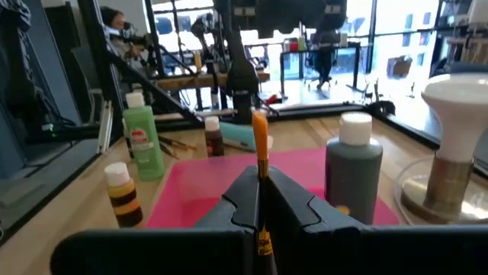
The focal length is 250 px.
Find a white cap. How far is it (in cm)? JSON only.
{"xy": [356, 121], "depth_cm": 21.2}
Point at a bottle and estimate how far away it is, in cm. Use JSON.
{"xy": [354, 151], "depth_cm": 21.5}
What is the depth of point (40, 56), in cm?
272.3
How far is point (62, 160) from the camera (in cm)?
272.0
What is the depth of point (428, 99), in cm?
28.6
